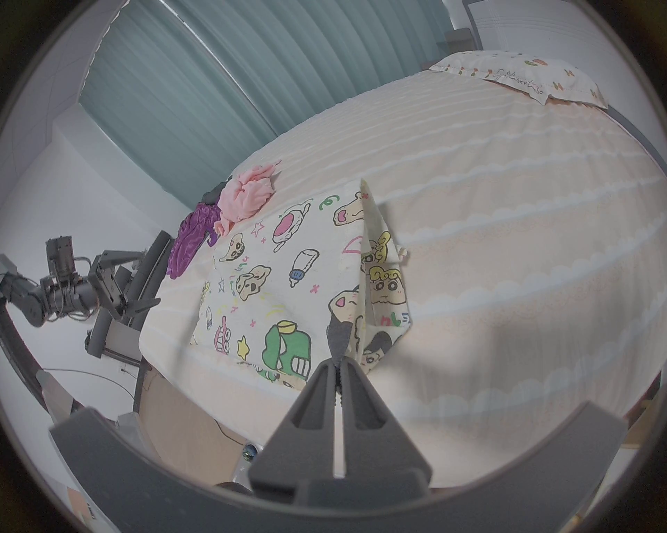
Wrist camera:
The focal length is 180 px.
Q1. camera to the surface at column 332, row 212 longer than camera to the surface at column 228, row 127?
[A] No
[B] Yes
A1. A

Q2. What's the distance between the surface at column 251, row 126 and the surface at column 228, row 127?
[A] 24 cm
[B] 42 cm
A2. A

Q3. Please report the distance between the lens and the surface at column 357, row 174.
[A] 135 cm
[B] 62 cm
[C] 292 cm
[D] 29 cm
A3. D

